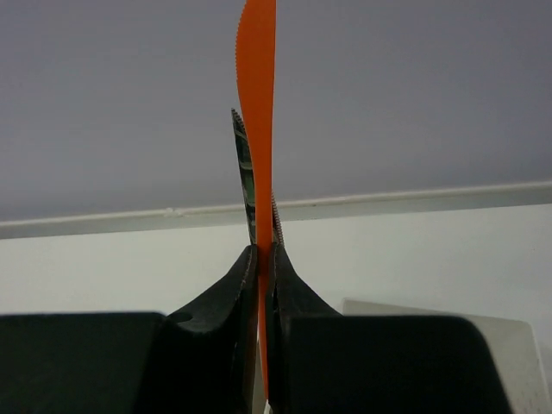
Question: Distance, the orange knife at <257, 129> to the point at <377, 146>? Use cm.
Answer: about 26.2 centimeters

Question: Range to the point at <294, 137>? Use cm.
Answer: about 35.8 centimeters

Question: Where along the depth axis is the dark knife at <244, 164>, counting from the camera? Use cm.
Answer: about 14.6 centimeters

Question: Give me the depth of the point at <511, 70>. Use cm.
Answer: about 28.6 centimeters

Question: What's the range from the camera to the orange knife at <257, 129>? Use cm.
Answer: about 12.9 centimeters

Question: how far away is the point at <354, 48> from the camera in this shot
Use cm.
Answer: about 27.7 centimeters

Question: So is the point at <287, 153> further from the camera than 60 centimeters, would you say? Return a boolean.
Answer: false

Question: Can you tell how far the point at <377, 146> is from the camera? Use cm.
Answer: about 36.2 centimeters

